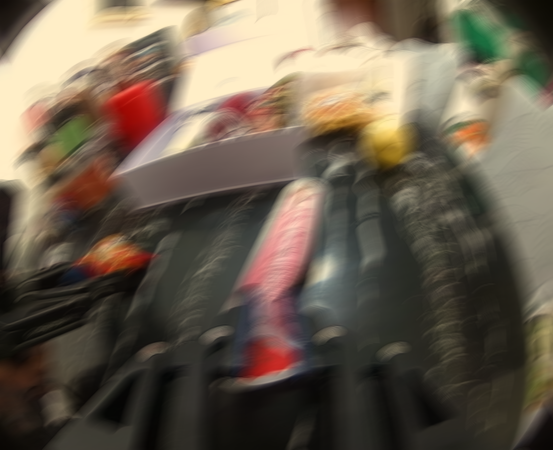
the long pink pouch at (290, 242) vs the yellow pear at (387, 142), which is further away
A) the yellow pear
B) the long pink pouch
A) the yellow pear
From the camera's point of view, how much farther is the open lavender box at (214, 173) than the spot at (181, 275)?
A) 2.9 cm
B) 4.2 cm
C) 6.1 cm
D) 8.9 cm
B) 4.2 cm
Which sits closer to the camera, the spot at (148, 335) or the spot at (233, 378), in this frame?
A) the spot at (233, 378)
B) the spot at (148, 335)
A) the spot at (233, 378)
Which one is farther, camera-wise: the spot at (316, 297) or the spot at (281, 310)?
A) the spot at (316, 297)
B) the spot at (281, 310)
A) the spot at (316, 297)
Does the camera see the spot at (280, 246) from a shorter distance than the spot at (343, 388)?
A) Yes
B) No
B) No
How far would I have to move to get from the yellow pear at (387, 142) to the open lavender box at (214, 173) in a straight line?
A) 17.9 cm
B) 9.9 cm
A) 17.9 cm
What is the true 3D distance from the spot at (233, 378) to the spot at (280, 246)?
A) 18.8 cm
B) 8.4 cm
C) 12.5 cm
B) 8.4 cm
